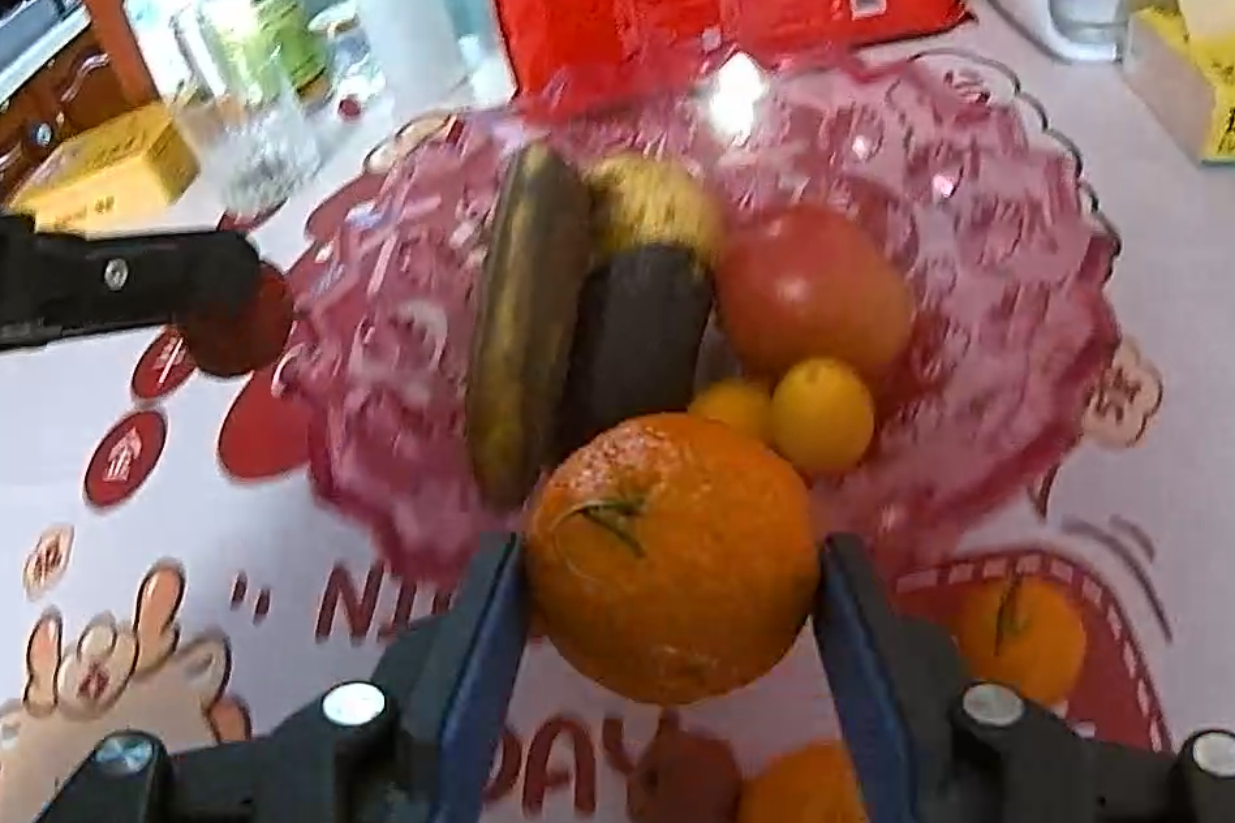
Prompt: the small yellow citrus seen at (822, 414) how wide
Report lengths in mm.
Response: Approximately 31 millimeters.

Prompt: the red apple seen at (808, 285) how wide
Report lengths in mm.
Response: Approximately 64 millimeters.

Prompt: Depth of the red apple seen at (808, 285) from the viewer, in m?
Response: Approximately 0.24 meters.

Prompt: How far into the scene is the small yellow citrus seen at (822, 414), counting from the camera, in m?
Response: Approximately 0.23 meters.

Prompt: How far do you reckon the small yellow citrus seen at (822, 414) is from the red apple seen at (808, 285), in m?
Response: Approximately 0.04 meters.

